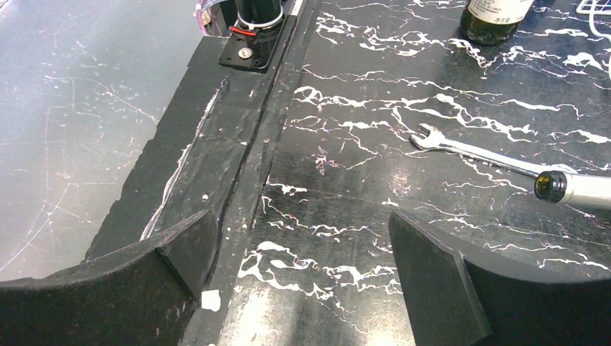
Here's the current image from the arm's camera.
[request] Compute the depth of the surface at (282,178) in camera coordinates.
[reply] 0.340 m.
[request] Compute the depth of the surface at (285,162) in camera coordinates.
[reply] 0.350 m.
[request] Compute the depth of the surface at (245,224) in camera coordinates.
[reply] 0.326 m.
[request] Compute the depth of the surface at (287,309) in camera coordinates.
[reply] 0.277 m.
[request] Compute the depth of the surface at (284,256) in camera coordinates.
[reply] 0.299 m.
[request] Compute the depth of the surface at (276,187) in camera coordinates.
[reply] 0.336 m.
